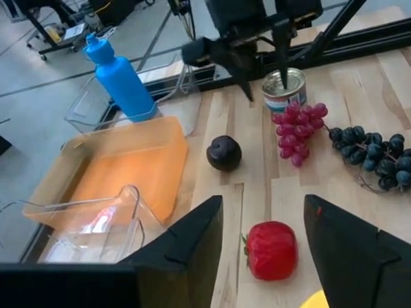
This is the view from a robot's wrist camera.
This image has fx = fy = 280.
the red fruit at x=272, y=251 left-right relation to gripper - Right.
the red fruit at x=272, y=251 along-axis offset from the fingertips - 6.0 in.
